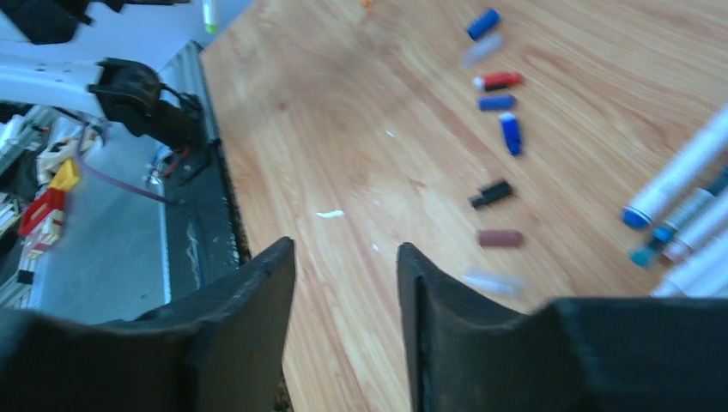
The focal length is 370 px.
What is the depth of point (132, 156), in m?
0.717
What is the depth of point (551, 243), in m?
0.269
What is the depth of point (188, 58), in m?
0.766
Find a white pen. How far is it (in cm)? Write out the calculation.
Location: (701, 152)
Edge pixels: (672, 161), (692, 180)
Size in pixels = sqrt((692 - 672)**2 + (180 - 161)**2) = 28 px
Actual size ~ 1.7 cm
Distance from the camera = focal length * actual size / size in pixels = 370 * 1.7 / 28 = 22.5 cm
